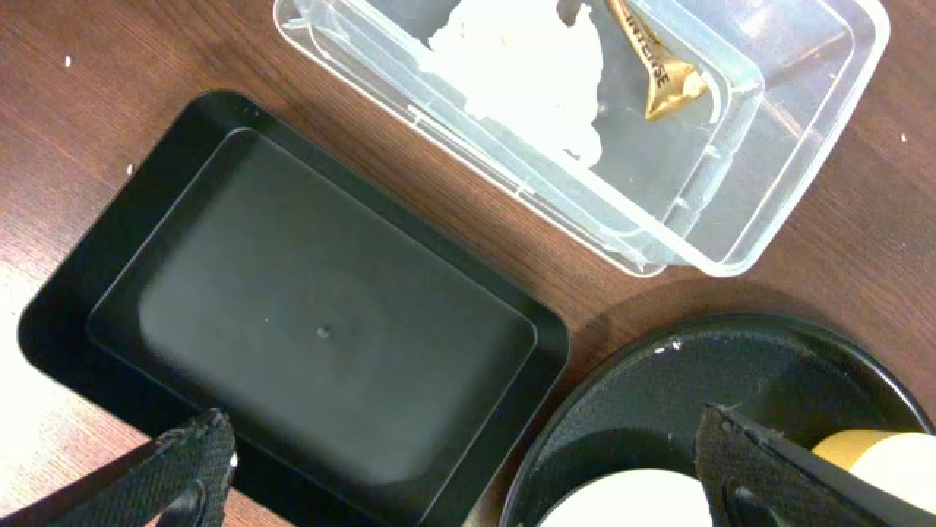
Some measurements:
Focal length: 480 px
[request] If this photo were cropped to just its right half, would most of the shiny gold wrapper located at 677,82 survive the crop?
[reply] Yes
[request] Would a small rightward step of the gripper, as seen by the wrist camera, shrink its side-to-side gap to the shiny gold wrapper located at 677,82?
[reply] Yes
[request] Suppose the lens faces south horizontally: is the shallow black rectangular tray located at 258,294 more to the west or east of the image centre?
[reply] East
